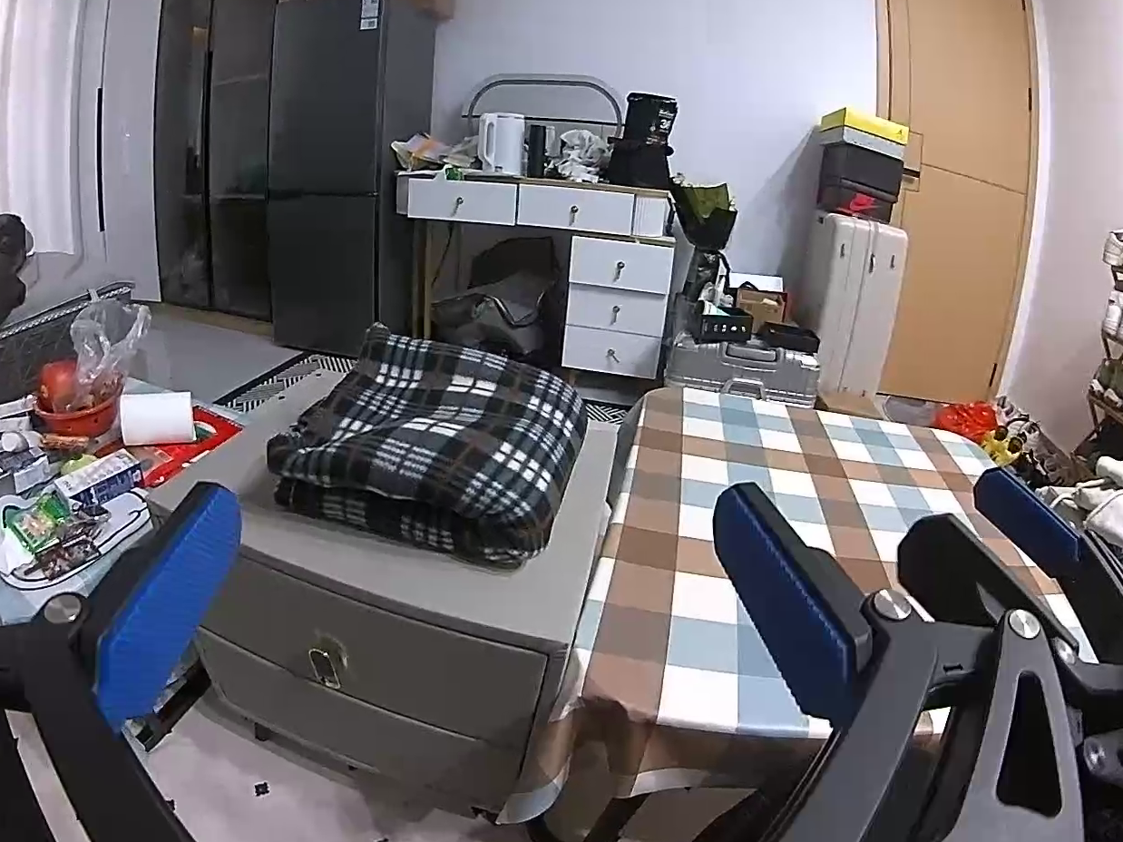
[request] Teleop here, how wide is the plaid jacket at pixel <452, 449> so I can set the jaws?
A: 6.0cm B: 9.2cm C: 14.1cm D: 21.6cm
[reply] C
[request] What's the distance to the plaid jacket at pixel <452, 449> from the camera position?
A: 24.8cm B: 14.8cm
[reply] A
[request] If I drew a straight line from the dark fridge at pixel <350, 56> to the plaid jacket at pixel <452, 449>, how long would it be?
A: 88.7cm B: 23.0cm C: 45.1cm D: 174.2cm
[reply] D
